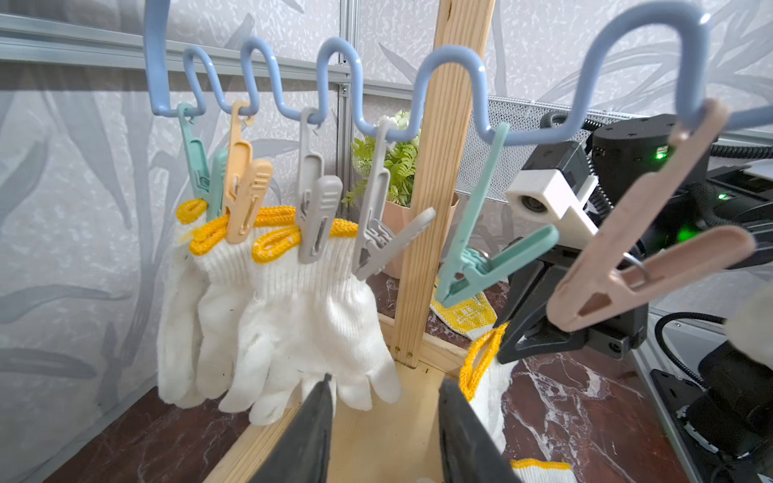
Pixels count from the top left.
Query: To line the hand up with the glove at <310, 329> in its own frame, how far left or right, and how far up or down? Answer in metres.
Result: Left: 0.056m, down: 0.059m
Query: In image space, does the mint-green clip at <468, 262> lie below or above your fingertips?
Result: Above
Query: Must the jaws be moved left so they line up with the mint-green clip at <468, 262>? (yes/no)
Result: No
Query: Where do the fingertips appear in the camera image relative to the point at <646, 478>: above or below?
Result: Above
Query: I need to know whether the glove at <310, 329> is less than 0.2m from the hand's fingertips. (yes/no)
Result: Yes
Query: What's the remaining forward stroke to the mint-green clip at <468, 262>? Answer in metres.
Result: 0.046m
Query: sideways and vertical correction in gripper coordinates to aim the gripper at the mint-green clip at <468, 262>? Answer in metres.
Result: Right: 0.039m, up: 0.022m
